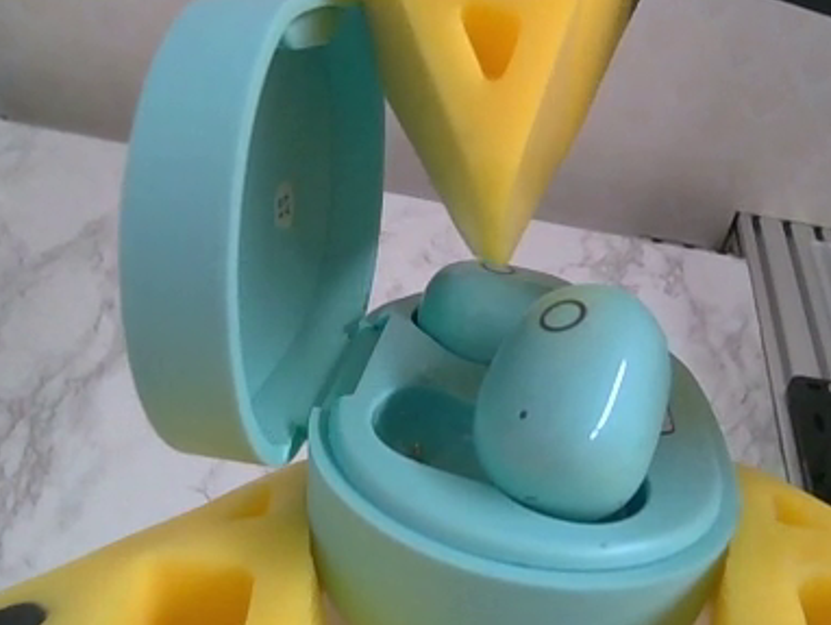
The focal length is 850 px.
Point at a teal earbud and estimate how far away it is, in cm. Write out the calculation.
Position in the image: (577, 382)
Endpoints: (491, 370), (660, 426)
Apparent size = sqrt((660 - 491)**2 + (426 - 370)**2) = 178 px
Real size ~ 1.5 cm
Depth = focal length * real size / apparent size = 850 * 1.5 / 178 = 7.2 cm
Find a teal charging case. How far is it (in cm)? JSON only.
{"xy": [501, 602], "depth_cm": 6.0}
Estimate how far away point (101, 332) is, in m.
0.556
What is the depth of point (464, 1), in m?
0.069
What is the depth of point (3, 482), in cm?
46.0
